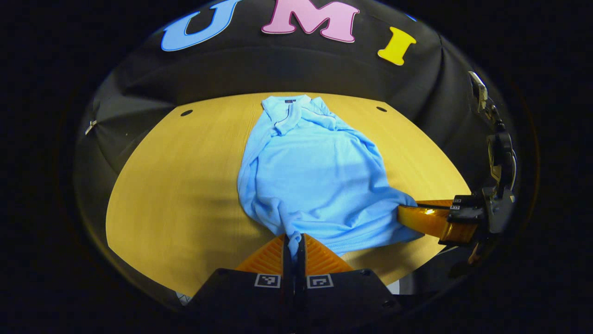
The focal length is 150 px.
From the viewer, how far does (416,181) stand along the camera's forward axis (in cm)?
25.9

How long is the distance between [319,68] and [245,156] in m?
0.505

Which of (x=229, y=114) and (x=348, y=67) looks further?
(x=348, y=67)

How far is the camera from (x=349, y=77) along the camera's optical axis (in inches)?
20.11

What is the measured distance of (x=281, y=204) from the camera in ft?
0.576

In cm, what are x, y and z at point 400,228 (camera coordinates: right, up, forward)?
(14.1, -9.4, 15.9)

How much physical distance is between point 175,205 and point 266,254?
20.2 cm

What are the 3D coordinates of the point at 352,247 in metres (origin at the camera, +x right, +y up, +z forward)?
(0.063, -0.104, 0.149)

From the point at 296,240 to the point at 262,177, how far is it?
140 mm

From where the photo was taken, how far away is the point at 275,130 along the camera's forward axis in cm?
31.9

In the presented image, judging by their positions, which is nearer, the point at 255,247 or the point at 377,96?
the point at 255,247

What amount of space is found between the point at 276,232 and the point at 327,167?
159mm

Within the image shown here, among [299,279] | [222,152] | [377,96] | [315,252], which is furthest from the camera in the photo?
[377,96]

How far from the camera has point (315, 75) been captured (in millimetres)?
494

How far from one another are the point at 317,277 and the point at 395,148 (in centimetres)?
39.6

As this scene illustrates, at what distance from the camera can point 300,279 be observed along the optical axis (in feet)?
0.216

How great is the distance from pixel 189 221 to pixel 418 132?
2.428ft

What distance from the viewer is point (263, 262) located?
0.084 metres

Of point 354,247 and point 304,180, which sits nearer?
point 354,247

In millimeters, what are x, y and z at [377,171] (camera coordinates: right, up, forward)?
(145, -4, 251)

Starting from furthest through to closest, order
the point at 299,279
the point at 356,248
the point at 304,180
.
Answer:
the point at 304,180 > the point at 356,248 > the point at 299,279

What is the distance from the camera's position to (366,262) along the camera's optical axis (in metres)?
0.149

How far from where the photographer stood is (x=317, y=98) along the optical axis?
0.465 metres
